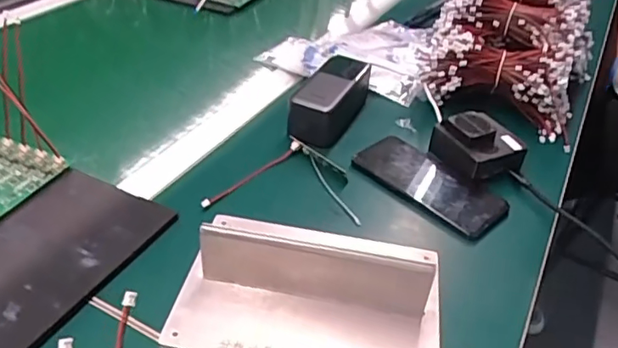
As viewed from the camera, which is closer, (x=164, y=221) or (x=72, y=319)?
(x=72, y=319)

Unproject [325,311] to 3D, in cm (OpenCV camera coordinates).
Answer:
(1.3, 10.7, 43.0)

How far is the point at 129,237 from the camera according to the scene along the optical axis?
1.543 feet

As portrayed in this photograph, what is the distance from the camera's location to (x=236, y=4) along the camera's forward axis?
91.2cm

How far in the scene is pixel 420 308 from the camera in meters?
0.415

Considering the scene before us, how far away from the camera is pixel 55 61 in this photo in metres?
1.095

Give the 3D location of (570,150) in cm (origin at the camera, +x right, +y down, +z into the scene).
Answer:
(29.7, -2.6, 62.2)

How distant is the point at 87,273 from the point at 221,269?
10.9 cm

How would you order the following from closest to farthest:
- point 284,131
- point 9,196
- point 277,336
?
1. point 277,336
2. point 9,196
3. point 284,131

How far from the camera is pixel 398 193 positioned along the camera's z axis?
0.545 meters

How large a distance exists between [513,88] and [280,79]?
299mm

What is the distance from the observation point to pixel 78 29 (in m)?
1.047

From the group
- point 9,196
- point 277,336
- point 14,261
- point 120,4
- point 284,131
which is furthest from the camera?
point 120,4

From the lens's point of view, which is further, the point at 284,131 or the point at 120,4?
the point at 120,4

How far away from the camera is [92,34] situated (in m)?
1.051

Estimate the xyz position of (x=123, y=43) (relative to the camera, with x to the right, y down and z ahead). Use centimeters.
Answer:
(-35.7, -25.1, 105.7)

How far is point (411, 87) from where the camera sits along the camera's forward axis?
704 millimetres

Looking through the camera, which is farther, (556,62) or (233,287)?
(556,62)

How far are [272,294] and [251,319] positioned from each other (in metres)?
0.029

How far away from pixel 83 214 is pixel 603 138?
3.594 ft

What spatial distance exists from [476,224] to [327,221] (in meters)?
0.139

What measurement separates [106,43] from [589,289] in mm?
1192

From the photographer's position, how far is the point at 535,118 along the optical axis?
2.158ft
